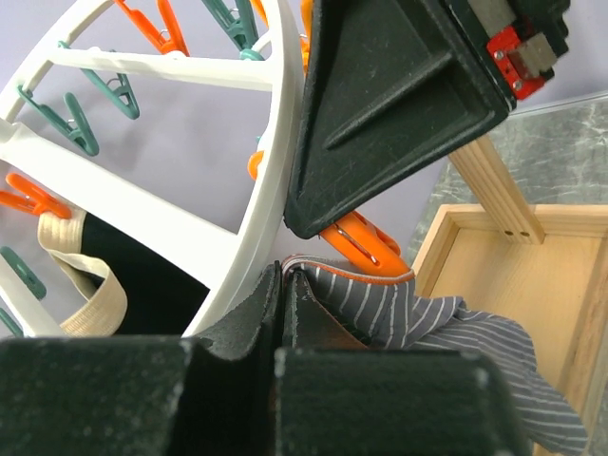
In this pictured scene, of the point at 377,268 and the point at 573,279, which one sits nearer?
the point at 377,268

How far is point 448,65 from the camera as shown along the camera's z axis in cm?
10.9

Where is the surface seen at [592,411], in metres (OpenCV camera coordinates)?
(0.273, 0.171, 0.347)

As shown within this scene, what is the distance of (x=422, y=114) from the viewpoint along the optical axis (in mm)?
121

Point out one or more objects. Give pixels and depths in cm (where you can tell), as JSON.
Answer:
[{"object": "hanger", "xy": [275, 151]}, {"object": "underwear", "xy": [457, 332], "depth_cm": 16.8}, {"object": "orange clothespin", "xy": [356, 242], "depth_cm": 14.4}]

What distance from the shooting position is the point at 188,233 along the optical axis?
158 millimetres

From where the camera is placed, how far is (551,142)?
0.572 meters

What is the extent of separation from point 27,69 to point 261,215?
0.314 m

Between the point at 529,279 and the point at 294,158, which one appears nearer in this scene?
the point at 294,158

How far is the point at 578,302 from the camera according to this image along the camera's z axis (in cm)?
41.6

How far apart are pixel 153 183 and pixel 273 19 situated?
311 millimetres

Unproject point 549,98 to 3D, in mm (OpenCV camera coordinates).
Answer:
(439, -235, 654)

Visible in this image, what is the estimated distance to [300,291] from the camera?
0.113 meters

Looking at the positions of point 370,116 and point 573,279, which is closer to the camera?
point 370,116

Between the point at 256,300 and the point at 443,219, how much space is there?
514 mm

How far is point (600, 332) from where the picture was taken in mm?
348

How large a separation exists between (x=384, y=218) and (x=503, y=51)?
52.7 cm

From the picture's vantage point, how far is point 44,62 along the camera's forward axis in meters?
0.307
